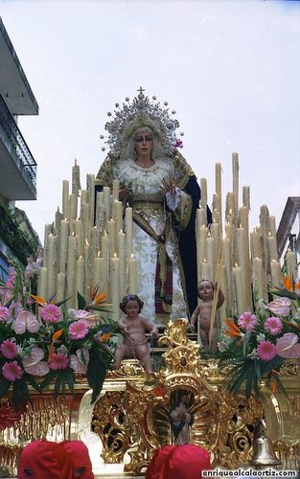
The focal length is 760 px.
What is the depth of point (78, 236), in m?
5.152
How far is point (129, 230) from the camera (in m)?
5.268
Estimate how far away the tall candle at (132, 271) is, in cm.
493.0
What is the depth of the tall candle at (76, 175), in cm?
559.0
